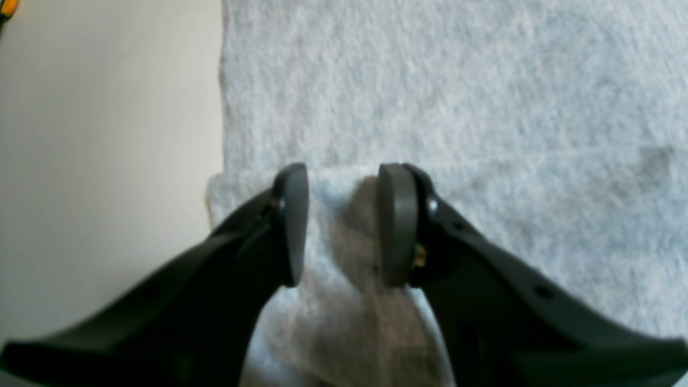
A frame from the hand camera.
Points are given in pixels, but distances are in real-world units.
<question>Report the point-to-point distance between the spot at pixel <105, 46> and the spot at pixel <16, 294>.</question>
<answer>Roughly 20.7 cm in a straight line.</answer>
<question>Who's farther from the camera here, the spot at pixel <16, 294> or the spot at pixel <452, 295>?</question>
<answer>That would be the spot at pixel <16, 294>.</answer>
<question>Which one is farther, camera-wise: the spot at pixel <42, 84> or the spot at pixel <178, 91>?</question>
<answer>Probably the spot at pixel <42, 84>.</answer>
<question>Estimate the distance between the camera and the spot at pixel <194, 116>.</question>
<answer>17.4 cm, roughly.</answer>
